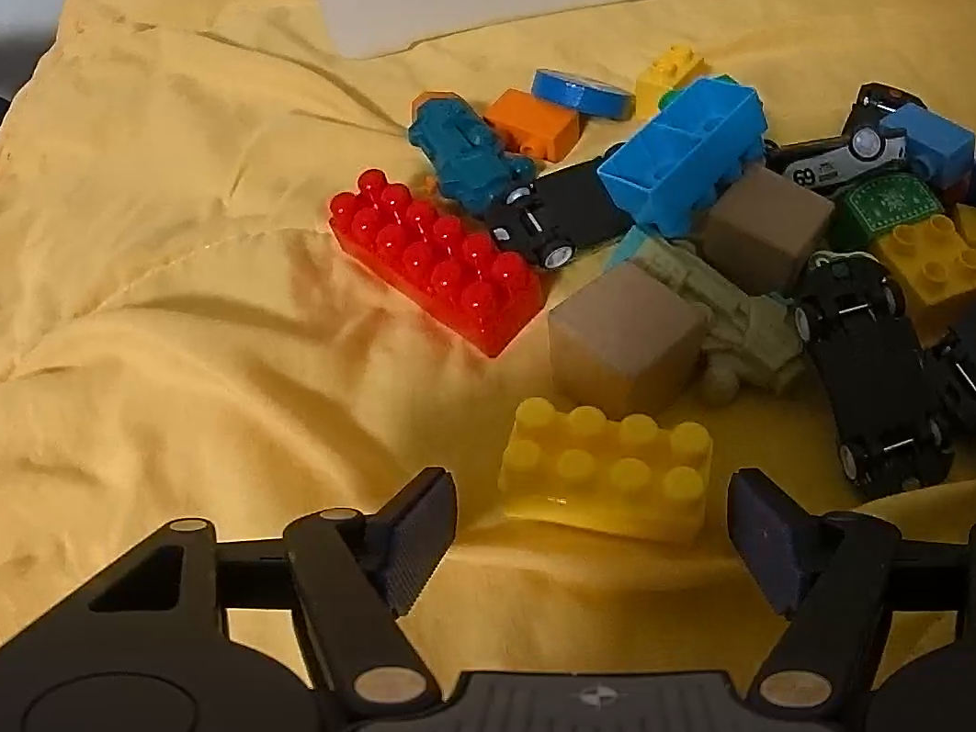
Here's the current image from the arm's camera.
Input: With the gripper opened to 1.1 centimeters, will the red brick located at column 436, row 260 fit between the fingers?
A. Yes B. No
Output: B. No
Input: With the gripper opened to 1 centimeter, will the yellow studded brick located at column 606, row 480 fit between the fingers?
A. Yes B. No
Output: B. No
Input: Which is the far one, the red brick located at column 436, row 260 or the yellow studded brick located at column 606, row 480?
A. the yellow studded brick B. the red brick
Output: B. the red brick
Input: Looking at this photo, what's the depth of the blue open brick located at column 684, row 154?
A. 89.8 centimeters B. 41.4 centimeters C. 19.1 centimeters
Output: C. 19.1 centimeters
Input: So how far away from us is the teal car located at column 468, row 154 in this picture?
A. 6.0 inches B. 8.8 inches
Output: B. 8.8 inches
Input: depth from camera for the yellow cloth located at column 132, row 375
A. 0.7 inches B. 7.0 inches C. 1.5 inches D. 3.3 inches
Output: B. 7.0 inches
